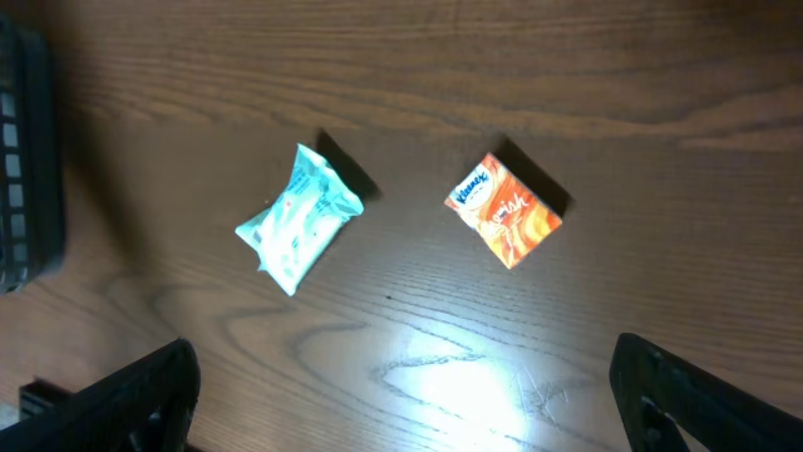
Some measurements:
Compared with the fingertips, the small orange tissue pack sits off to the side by 2.8 inches right.
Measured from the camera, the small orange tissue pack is 11.6 inches away.
